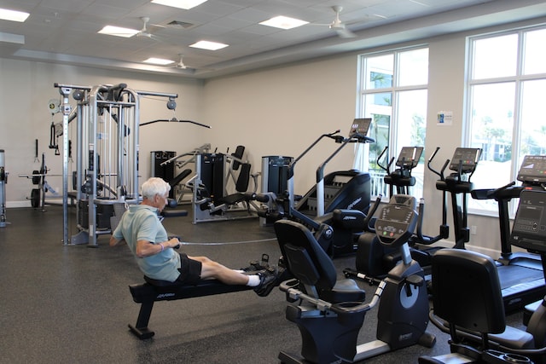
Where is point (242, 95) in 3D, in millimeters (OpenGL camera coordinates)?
(-674, 1937, -10406)

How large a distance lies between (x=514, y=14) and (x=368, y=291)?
3667 mm

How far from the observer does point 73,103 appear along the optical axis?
1020cm

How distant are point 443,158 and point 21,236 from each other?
605cm

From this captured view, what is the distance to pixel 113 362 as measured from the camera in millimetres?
2912

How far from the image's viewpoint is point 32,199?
9.42 meters

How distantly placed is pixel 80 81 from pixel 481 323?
9.93 metres

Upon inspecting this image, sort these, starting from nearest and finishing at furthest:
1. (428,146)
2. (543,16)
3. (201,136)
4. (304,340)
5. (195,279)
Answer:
(304,340) → (195,279) → (543,16) → (428,146) → (201,136)

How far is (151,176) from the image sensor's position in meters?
10.9

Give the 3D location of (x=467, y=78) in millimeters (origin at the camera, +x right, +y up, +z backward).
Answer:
(2606, 1391, -6250)

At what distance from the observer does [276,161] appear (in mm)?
8492

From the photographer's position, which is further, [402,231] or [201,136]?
[201,136]

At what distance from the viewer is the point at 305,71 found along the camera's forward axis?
8703mm

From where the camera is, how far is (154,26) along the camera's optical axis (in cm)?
716

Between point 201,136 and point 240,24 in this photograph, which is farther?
point 201,136

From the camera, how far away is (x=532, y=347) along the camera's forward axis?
2461 millimetres

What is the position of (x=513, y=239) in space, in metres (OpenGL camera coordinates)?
(1.34, -0.32, -2.61)

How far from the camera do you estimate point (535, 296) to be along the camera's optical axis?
4.07 meters

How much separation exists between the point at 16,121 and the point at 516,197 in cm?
925

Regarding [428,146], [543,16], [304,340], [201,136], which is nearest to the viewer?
[304,340]

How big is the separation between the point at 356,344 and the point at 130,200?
4126 mm

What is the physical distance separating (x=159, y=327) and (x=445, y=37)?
17.5ft

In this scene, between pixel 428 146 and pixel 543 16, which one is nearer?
pixel 543 16
